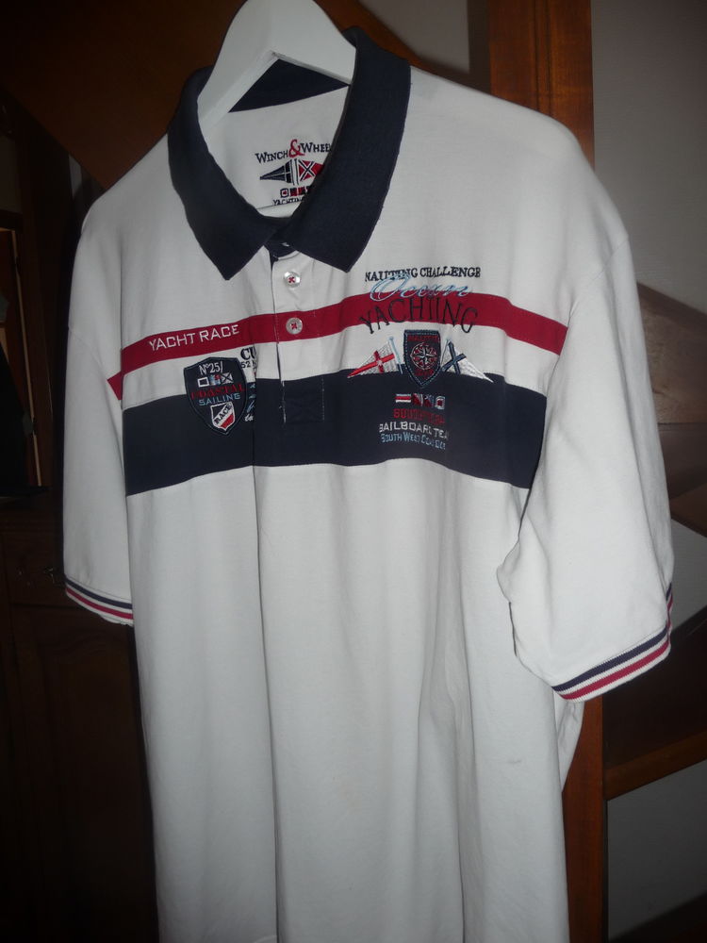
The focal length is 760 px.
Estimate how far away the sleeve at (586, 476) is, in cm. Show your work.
Endpoints: (583, 276), (621, 685)
Actual size ≈ 30.5 cm
Size in pixels = √((621 - 583)² + (685 - 276)²) = 411 px
Depth = focal length × actual size / size in pixels = 760 × 30.5 / 411 = 56.4 cm
